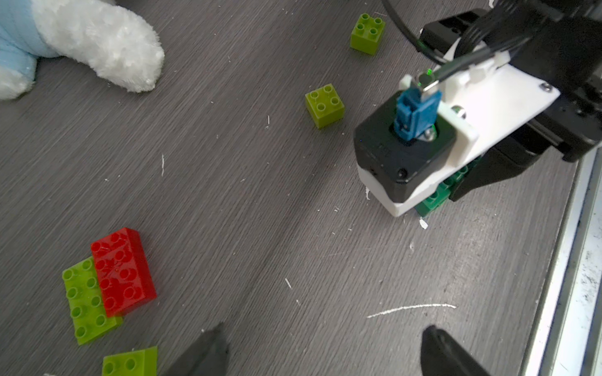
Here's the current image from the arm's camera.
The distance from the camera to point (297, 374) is 22 cm.
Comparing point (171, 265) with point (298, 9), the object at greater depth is point (298, 9).
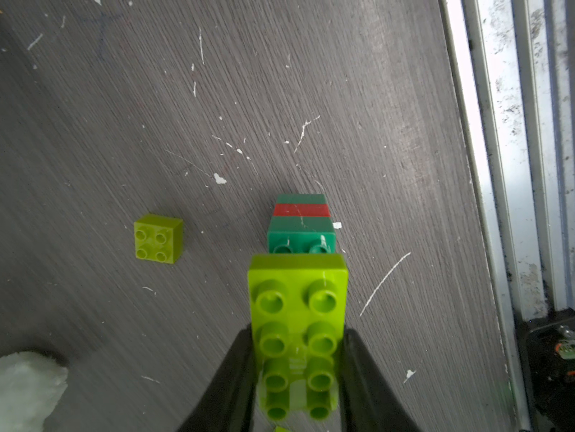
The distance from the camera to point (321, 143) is 19 cm.
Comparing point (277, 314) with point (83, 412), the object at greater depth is point (83, 412).
